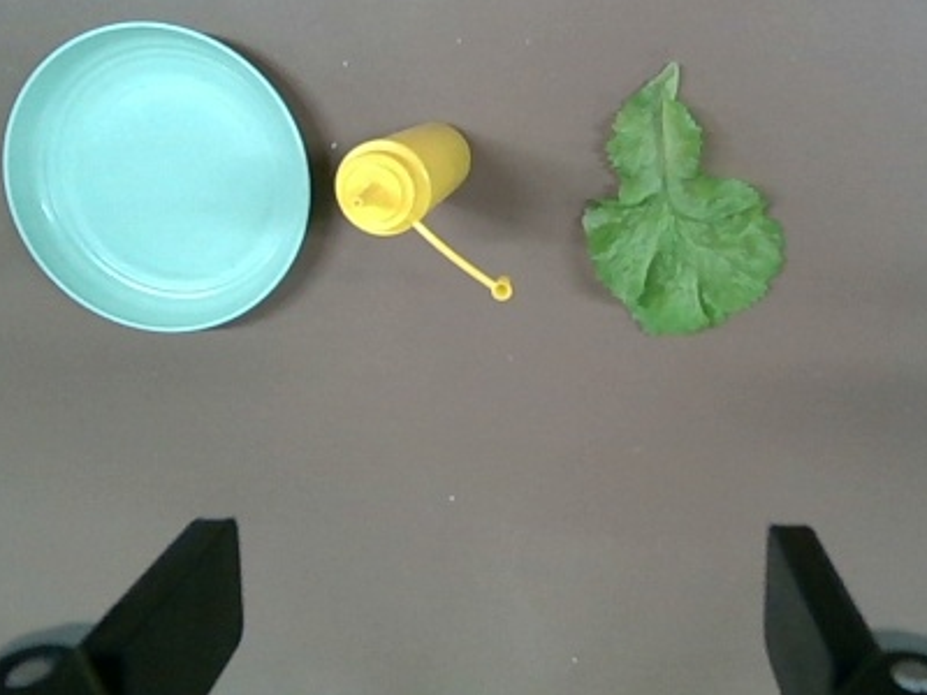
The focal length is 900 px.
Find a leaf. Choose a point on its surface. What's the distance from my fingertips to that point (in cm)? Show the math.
Where the fingertips would meet: pixel (511, 545), depth ≈ 16.4 cm
Leaf: pixel (687, 249), depth ≈ 57.1 cm
Ahead = object depth − fingertip depth = 57.1 − 16.4 = 40.7 cm
Right of the fingertips ≈ 8.5 cm
Down from the fingertips ≈ -4.1 cm
Distance = √(ahead² + right² + down²) = √(40.7² + 8.5² + (-4.1)²) = 41.8 cm
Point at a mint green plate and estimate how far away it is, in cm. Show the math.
Position in the image: (156, 163)
Opposite edges: (156, 24), (156, 330)
Apparent size = 330 − 24 = 306 px
Real size ≈ 19.7 cm
Distance = focal length × real size / apparent size = 900 × 19.7 / 306 = 57.9 cm
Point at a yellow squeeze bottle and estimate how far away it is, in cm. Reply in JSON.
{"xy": [392, 179], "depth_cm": 42.7}
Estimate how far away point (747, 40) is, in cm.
55.6
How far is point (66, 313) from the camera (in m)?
0.61
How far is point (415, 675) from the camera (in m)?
0.65
